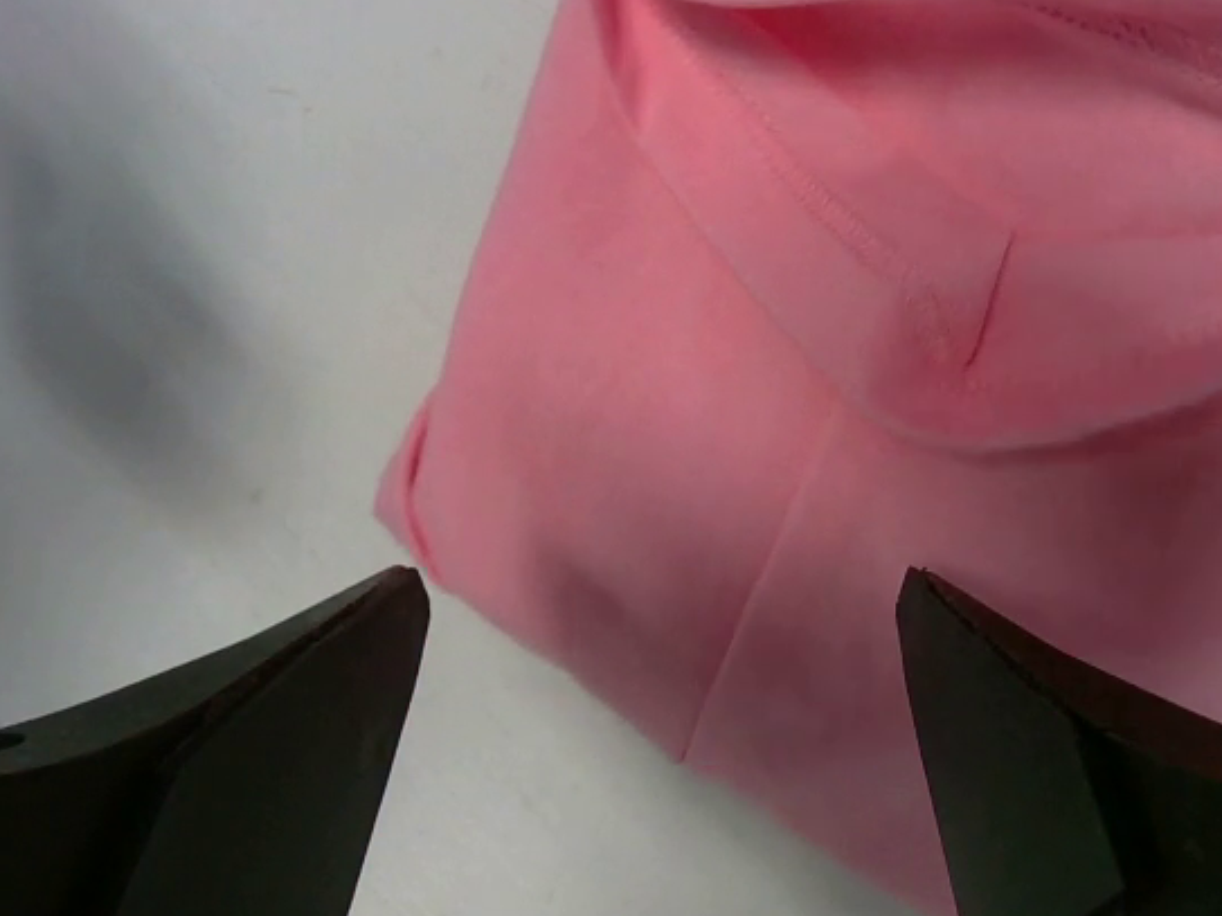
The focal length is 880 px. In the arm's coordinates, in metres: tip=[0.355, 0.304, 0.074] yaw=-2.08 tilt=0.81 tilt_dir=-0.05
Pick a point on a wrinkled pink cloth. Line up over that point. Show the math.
Wrinkled pink cloth: pixel (980, 262)
Going straight down, the gripper lands at: (725, 551)
Gap right in the picture ~ 0.045 m
Gap up in the picture ~ 0.055 m
Picture right, in the arm's axes = (cos(yaw), sin(yaw)) = (cos(-2.08), sin(-2.08)) = (-0.487, -0.873)
Picture up, in the arm's axes = (-sin(yaw), cos(yaw)) = (0.873, -0.487)
Move = gap right * picture right + gap up * picture up = 0.045 * (-0.487, -0.873) + 0.055 * (0.873, -0.487) = (0.026, -0.066) m
New position = tip + move = (0.355, 0.304) + (0.026, -0.066) = (0.381, 0.238) m
Distance to move = sqrt(0.026**2 + (-0.066)**2) = 0.071 m
Lined up already (within 0.02 m)? 0.071 >= 0.02, so no
